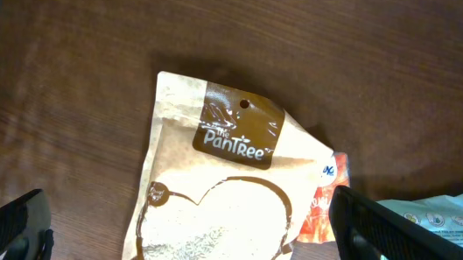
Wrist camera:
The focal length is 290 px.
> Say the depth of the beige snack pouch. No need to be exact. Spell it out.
Two hundred forty-six millimetres.
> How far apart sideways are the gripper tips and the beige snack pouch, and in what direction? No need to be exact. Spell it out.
Thirty-eight millimetres to the right.
